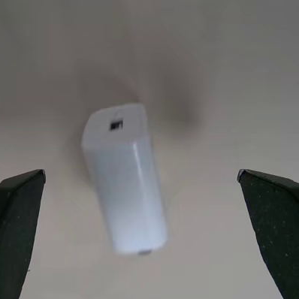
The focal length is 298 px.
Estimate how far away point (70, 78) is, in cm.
11.7
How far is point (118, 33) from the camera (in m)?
0.107
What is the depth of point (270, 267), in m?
0.084
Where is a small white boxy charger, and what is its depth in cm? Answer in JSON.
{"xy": [125, 177], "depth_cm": 10.2}
